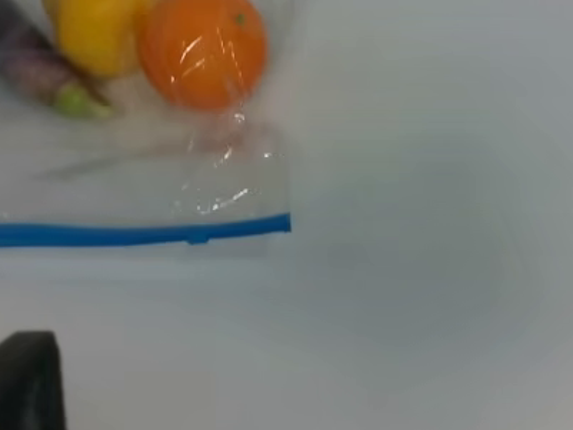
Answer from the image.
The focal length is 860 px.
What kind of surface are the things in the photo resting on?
A plain, pale surface
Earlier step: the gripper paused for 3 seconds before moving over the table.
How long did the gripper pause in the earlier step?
The gripper paused for 3 seconds.
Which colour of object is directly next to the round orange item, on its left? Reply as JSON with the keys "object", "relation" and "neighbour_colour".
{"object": "round orange item", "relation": "next to", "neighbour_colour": "yellow"}
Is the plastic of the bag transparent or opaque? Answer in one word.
Transparent
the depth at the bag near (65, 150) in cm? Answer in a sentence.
The z-distance from the camera to the bag near (65, 150) is 52.4 cm.
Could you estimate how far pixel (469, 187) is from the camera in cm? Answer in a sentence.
As far as I can tell, pixel (469, 187) is 47.6 cm from the camera.
